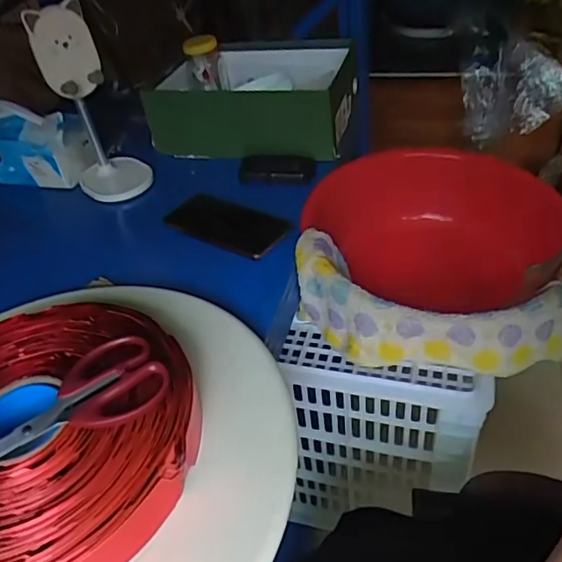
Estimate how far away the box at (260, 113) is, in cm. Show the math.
Edges: (142, 99), (356, 99)
Real size ~ 35.2 cm
Size in pixels = 356 - 142 = 214 px
Focal length ~ 530 px
Depth = focal length * real size / size in pixels = 530 * 35.2 / 214 = 87.2 cm
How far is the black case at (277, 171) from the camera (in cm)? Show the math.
Edges: (239, 169), (316, 170)
Real size ~ 11.2 cm
Size in pixels = sqrt((316 - 239)**2 + (170 - 169)**2) = 77 px
Depth = focal length * real size / size in pixels = 530 * 11.2 / 77 = 77.1 cm
